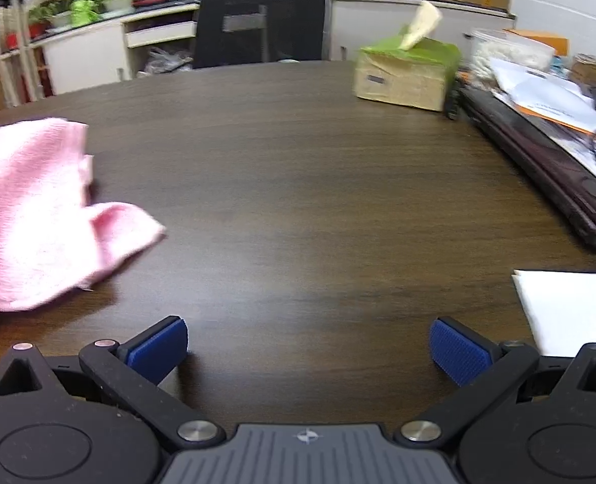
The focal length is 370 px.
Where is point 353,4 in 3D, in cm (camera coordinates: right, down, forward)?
(20.9, -92.5, 125.5)

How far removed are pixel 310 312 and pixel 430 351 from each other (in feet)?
0.180

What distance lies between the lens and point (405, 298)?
0.554 feet

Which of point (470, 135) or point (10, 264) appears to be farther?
point (470, 135)

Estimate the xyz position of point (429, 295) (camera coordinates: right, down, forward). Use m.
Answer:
(0.061, 0.025, 0.170)

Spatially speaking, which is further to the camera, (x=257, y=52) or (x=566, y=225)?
(x=257, y=52)

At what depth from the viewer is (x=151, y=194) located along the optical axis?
24.7 centimetres

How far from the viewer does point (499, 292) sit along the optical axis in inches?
6.56

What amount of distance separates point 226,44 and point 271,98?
0.797 m

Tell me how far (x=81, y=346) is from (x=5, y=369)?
0.306 ft

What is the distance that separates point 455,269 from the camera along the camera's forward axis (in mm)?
181

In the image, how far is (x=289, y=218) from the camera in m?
0.219

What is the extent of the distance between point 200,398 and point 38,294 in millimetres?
104

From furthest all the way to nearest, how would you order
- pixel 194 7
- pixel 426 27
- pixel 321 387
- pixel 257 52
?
pixel 194 7 → pixel 257 52 → pixel 426 27 → pixel 321 387

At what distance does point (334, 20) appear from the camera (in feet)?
4.274

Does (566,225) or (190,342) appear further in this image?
(566,225)

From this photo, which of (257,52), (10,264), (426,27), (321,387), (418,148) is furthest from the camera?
(257,52)

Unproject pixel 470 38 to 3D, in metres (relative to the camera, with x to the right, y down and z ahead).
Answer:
(0.719, -0.853, 1.303)

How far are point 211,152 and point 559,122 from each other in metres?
0.274

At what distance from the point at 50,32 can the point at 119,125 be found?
1535 mm

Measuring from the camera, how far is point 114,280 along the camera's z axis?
18.4cm

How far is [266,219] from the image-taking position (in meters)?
0.219

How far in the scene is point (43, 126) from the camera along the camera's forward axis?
0.231 m
